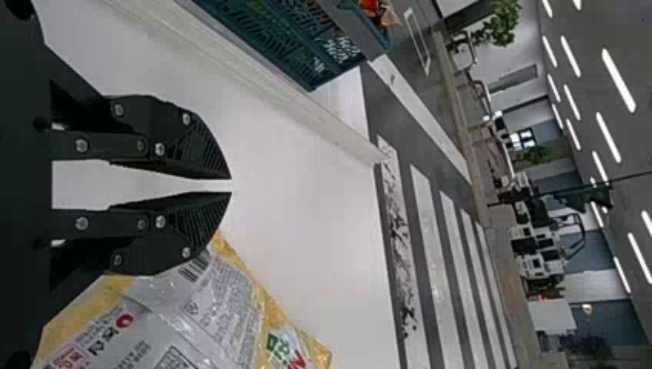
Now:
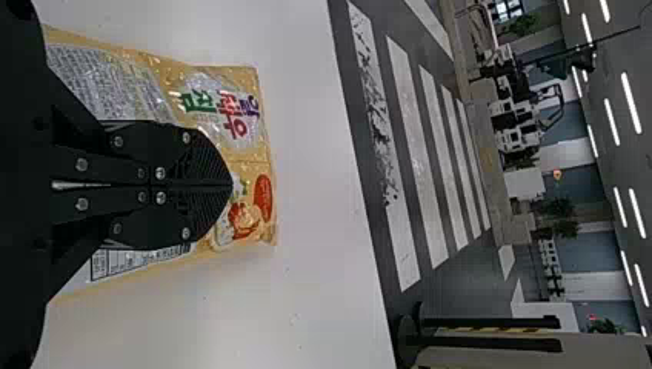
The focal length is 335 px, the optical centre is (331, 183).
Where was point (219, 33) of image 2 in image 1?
[300, 247]
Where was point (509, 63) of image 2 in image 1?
[526, 190]
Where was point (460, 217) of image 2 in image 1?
[482, 352]
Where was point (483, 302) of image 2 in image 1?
out of view
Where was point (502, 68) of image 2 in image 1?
[519, 194]
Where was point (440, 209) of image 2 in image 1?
[461, 343]
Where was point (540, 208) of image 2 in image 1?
[572, 345]
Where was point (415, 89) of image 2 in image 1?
[436, 213]
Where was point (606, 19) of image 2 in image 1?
[617, 159]
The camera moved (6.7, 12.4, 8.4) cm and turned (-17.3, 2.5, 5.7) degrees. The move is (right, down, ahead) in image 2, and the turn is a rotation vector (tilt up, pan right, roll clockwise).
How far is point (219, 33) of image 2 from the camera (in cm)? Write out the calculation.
Same point in image 1: (300, 247)
Lens distortion: small
Without the rotation = (300, 247) rotated by (17.3, -2.5, -5.7) degrees = (287, 149)
Shift in y = 149 - 33 = 116 px
Pixels from centre = 149 - 183 = -34 px
Depth = (focal length * move down - pixels from centre * move ahead) / shift = (335 * 12.4 - (-34) * 8.4) / 116 = (4154 - (-285.6)) / 116 = 4439.6 / 116 = 38.3 cm
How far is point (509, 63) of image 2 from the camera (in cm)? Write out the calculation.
Same point in image 1: (526, 190)
Lens distortion: small
Without the rotation = (526, 190) rotated by (17.3, -2.5, -5.7) degrees = (510, 68)
Shift in y = 68 - 63 = 5 px, too small to triangulate
Depth by eye: about 802.3 cm
